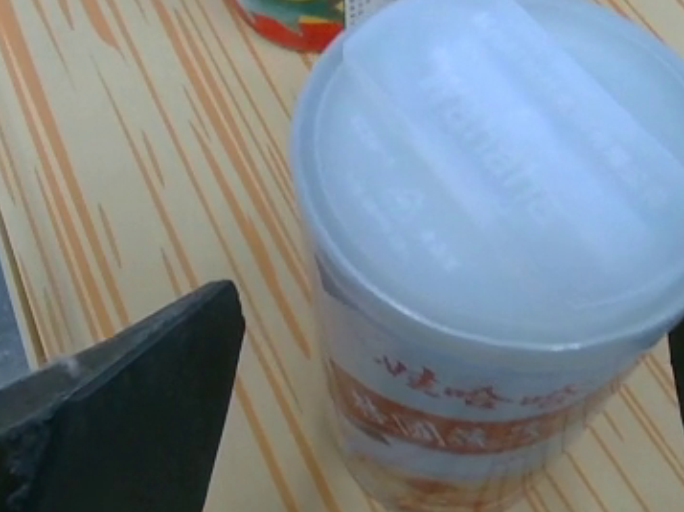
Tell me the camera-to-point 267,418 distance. Around 206 millimetres.
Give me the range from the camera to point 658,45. Around 113 millimetres.
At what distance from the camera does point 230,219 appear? Around 235 millimetres.
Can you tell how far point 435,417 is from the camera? Around 119 millimetres.
